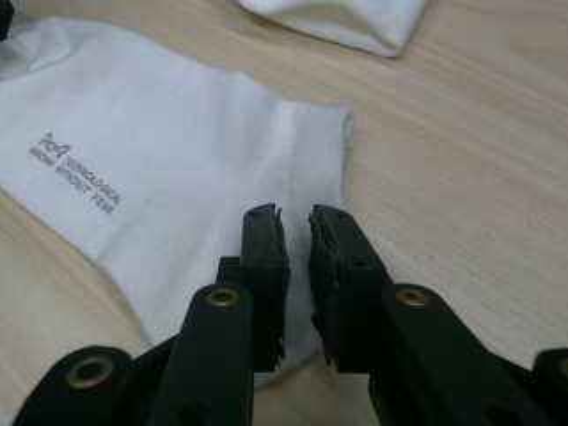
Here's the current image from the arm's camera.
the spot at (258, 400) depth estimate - 99 mm
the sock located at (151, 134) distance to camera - 134 mm
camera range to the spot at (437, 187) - 125 mm
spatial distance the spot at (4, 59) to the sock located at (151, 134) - 80 mm
